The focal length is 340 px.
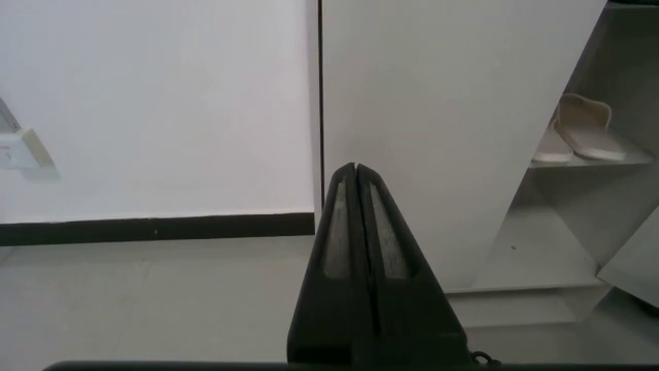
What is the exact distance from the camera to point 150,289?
0.67m

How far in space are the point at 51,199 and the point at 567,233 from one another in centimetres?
100.0

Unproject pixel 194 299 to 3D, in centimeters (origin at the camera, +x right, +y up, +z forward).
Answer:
(-26.1, -21.3, 65.7)

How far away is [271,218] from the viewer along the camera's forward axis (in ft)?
2.41

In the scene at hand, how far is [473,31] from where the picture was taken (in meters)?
0.27

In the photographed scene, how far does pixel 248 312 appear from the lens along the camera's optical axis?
0.63 metres

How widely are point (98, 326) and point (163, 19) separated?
55.0 cm

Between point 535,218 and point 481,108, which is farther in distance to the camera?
point 535,218

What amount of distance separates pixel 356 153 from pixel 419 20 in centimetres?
12.7

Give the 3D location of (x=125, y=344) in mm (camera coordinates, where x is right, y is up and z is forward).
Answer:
(-359, -274, 592)

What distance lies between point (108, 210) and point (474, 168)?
71.2 cm

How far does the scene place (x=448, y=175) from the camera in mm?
362

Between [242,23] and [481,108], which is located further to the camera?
[242,23]

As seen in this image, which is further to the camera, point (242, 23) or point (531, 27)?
point (242, 23)

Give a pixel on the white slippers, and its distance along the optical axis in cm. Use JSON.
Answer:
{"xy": [582, 128], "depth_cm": 47.0}

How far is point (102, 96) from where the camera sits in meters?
0.55

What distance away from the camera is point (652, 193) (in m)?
0.45

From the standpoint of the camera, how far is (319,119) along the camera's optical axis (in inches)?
11.93
